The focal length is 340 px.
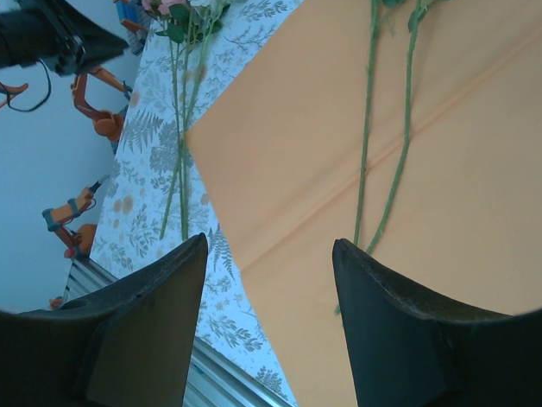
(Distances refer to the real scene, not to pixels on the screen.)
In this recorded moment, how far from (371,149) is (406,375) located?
0.361 m

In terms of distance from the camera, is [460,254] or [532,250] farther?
[460,254]

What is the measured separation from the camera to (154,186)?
2.169ft

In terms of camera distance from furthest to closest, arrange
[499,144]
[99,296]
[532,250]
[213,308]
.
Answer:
[213,308], [499,144], [532,250], [99,296]

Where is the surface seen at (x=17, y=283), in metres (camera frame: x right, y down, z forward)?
(-0.554, 0.175, 0.739)

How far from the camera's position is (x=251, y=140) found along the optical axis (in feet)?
1.716

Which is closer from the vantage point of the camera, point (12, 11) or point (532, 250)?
point (532, 250)

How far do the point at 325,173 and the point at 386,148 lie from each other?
0.081m

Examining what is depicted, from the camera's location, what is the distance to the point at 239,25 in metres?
0.580

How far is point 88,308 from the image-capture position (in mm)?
71

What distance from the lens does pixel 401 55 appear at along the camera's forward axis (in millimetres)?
397

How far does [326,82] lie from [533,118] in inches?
9.38

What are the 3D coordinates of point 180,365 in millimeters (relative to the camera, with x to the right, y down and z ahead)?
(-29, 52, 109)

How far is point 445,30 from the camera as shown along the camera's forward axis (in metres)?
0.370

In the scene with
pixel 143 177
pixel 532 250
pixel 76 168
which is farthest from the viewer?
pixel 76 168

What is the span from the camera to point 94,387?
0.062m

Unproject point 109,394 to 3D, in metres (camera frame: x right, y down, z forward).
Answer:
(-0.033, 0.038, 0.068)

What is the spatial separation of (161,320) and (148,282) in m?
0.010

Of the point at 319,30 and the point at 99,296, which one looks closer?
the point at 99,296

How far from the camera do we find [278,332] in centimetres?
44.4

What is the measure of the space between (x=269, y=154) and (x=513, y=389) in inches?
18.31

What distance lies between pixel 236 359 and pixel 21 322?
48.2 cm

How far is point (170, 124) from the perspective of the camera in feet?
2.163
